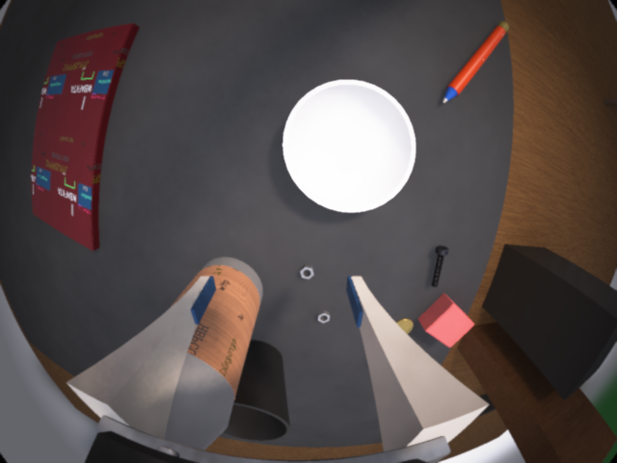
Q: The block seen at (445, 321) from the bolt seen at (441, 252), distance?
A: 6.9 cm.
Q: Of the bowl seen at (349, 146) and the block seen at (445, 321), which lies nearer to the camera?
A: The bowl.
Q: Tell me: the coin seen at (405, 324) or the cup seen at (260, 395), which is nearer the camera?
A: The cup.
